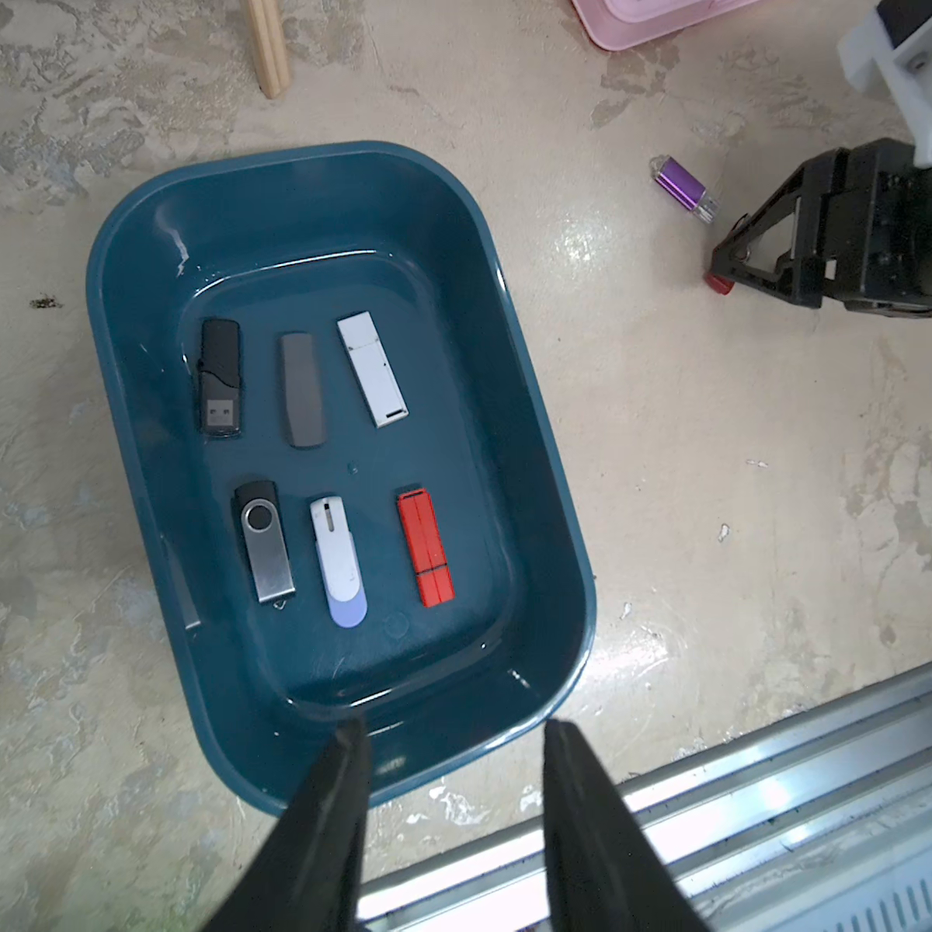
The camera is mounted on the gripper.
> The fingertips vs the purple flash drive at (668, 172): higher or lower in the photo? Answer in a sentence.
The fingertips are lower in the photo.
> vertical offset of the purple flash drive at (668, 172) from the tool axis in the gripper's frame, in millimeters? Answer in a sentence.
The up/down offset of the purple flash drive at (668, 172) from the tool axis, in gripper coordinates, is 88 millimeters up.
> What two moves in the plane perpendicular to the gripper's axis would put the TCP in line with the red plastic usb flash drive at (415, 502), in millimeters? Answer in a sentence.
The sideways and vertical offset from the gripper's axis to the red plastic usb flash drive at (415, 502) is 25 millimeters to the left and 55 millimeters down.
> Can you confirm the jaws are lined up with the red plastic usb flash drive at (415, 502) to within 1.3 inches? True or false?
False
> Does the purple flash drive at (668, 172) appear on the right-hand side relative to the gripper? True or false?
True
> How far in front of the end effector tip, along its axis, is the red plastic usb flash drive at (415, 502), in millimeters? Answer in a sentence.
For the fingertips to be even with the red plastic usb flash drive at (415, 502), the arm must advance 167 millimeters.
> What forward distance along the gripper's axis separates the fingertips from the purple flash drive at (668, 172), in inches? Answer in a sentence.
Depth-wise, along the approach, the purple flash drive at (668, 172) lies in front of the fingers by 12.5 inches.
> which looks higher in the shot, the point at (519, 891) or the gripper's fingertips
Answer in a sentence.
The gripper's fingertips are higher in the shot.
